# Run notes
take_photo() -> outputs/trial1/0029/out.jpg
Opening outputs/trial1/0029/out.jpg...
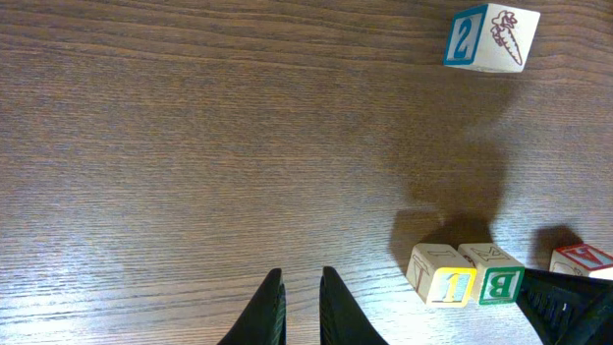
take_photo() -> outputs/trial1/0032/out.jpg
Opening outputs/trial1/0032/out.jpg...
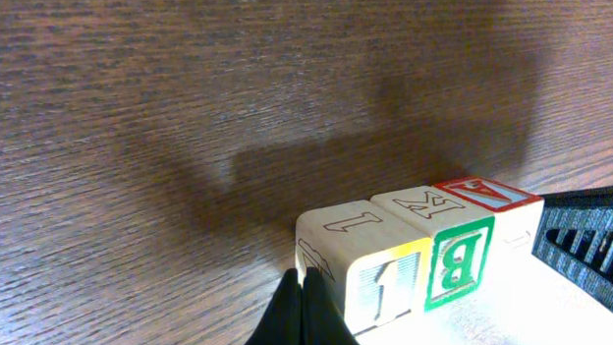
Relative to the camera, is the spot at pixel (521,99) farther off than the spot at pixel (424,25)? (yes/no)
yes

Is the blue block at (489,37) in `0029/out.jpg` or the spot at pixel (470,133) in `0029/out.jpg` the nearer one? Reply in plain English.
Of the blue block at (489,37) in `0029/out.jpg` and the spot at pixel (470,133) in `0029/out.jpg`, nearest the camera position is the blue block at (489,37) in `0029/out.jpg`.

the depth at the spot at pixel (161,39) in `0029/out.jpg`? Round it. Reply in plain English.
The distance between the lens and the spot at pixel (161,39) in `0029/out.jpg` is 17 centimetres.

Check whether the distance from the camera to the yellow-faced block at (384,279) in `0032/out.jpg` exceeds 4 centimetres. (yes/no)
yes

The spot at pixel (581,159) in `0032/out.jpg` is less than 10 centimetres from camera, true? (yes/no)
no

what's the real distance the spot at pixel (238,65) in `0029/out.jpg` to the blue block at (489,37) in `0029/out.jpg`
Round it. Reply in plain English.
Taking depth into account, the spot at pixel (238,65) in `0029/out.jpg` and the blue block at (489,37) in `0029/out.jpg` are 13 centimetres apart.

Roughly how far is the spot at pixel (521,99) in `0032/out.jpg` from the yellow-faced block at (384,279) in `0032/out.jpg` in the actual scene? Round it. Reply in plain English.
The segment joining the spot at pixel (521,99) in `0032/out.jpg` and the yellow-faced block at (384,279) in `0032/out.jpg` has a length of 11 centimetres.

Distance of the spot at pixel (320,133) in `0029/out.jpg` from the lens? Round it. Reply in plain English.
Relative to the camera, the spot at pixel (320,133) in `0029/out.jpg` sits at a depth of 19 centimetres.

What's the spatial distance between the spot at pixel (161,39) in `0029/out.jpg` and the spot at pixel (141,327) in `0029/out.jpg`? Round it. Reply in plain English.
The spot at pixel (161,39) in `0029/out.jpg` and the spot at pixel (141,327) in `0029/out.jpg` sit about 19 centimetres from each other.

